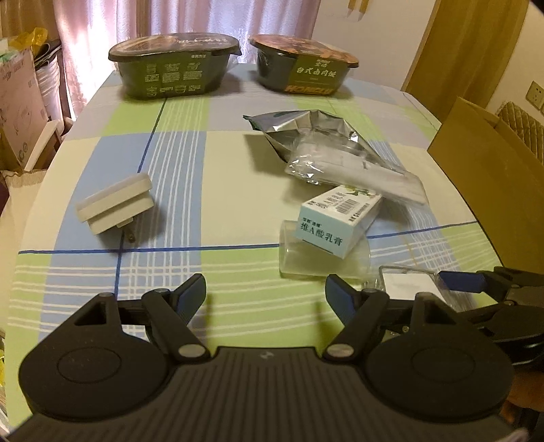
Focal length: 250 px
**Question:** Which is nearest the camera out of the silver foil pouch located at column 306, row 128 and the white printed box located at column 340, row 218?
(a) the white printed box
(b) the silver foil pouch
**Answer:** a

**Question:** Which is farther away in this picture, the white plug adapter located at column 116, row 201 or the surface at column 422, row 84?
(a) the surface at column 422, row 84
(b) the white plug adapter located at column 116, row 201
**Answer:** a

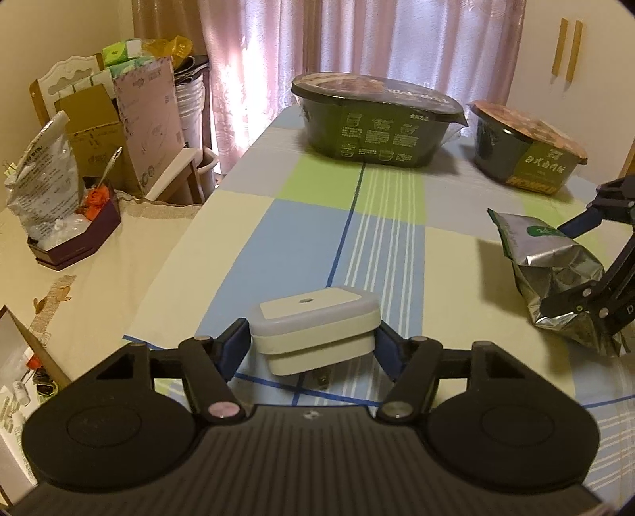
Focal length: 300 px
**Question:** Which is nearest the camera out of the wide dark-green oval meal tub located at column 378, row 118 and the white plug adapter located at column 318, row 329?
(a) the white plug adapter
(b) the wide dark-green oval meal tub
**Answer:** a

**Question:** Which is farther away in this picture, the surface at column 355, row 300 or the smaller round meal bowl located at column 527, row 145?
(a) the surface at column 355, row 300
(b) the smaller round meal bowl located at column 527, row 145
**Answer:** b

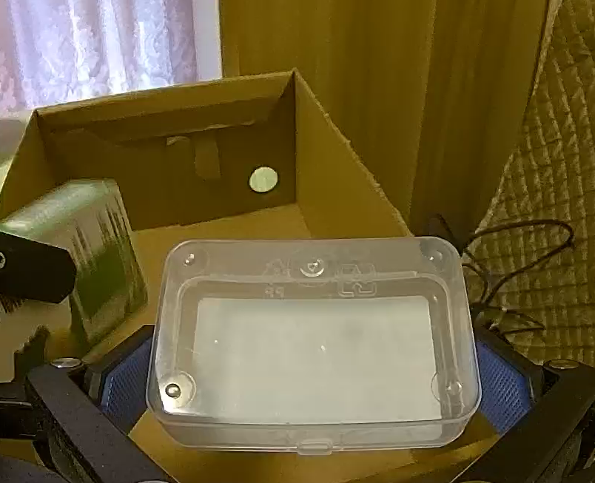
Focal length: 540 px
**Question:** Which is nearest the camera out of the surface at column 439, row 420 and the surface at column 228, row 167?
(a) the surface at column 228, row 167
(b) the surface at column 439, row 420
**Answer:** b

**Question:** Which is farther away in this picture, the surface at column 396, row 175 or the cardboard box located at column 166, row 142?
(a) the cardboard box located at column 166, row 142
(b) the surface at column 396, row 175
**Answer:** b

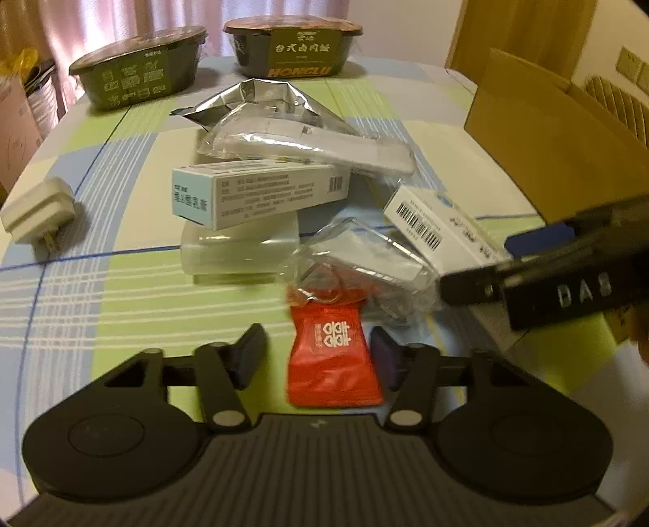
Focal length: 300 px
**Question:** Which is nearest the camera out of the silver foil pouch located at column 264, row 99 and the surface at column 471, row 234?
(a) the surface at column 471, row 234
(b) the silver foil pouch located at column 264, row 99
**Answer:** a

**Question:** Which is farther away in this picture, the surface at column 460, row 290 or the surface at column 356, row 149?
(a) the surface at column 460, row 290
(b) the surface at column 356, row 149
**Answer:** b

